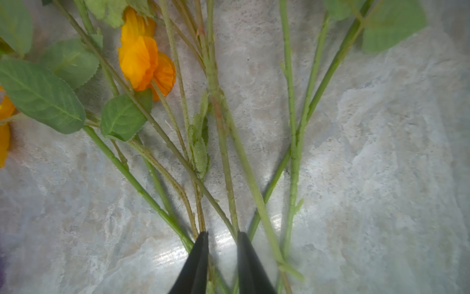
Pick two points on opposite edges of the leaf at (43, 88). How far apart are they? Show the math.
Physical size ≈ 3.8 cm
Edges: (29, 116), (52, 72)
Size in the image = √((52 - 29)² + (116 - 72)²) = 50 px
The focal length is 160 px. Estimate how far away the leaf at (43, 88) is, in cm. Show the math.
Depth = focal length × physical size / size in the image = 160 × 3.8 / 50 = 12.2 cm
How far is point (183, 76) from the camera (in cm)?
14.0
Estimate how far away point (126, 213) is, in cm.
15.6
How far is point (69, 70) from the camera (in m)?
0.124
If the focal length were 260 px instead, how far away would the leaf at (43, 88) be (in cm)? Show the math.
Depth = focal length × physical size / size in the image = 260 × 3.8 / 50 = 19.8 cm
